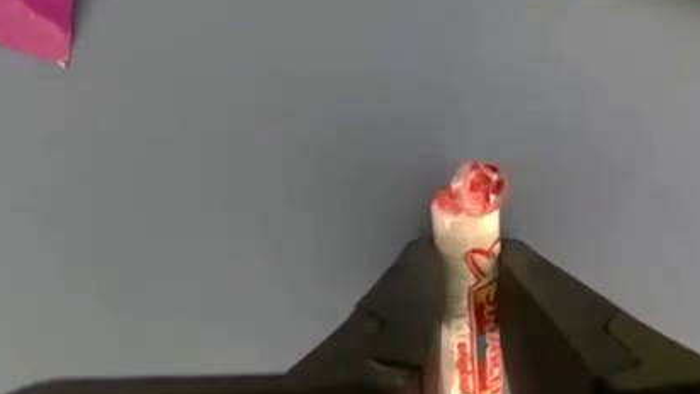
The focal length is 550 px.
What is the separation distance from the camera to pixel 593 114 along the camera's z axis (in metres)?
0.098

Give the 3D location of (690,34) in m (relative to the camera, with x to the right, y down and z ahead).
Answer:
(0.062, -0.030, 0.092)

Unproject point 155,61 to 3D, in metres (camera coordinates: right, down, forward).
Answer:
(-0.033, -0.023, 0.099)

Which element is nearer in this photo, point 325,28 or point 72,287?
point 325,28

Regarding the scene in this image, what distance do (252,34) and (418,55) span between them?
2.9 cm

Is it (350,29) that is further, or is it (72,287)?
(72,287)

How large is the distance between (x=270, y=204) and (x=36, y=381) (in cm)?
6.6

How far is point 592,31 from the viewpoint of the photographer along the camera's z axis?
93 millimetres

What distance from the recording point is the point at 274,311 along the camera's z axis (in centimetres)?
11.6

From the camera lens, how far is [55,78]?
0.100 meters

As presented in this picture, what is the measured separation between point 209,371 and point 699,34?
0.386 feet

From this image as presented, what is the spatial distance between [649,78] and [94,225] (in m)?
0.108

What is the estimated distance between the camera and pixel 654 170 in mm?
102

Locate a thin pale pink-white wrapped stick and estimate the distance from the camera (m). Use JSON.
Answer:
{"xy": [468, 282], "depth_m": 0.099}

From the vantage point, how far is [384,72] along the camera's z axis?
0.097 meters

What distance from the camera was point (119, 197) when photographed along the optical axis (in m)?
0.108

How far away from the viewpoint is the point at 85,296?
116 millimetres
